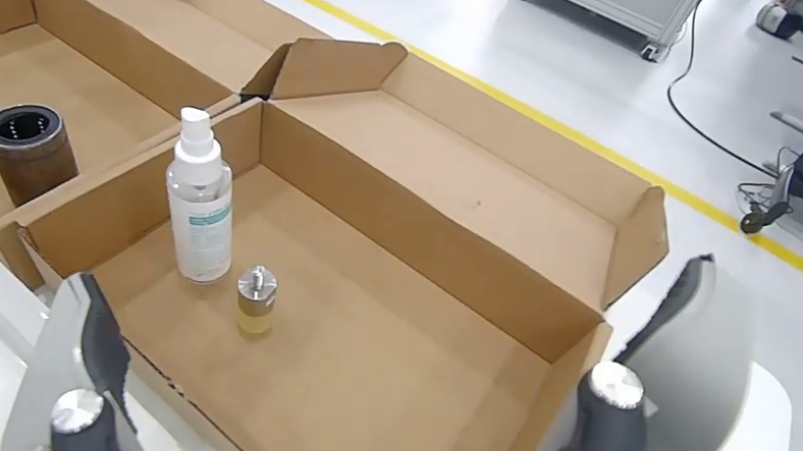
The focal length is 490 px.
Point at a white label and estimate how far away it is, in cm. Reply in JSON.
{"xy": [202, 226], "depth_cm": 31.9}
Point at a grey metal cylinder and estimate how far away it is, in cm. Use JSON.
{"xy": [30, 148], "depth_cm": 32.8}
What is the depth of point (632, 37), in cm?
255.4
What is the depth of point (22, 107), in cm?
34.9
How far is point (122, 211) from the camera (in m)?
0.350
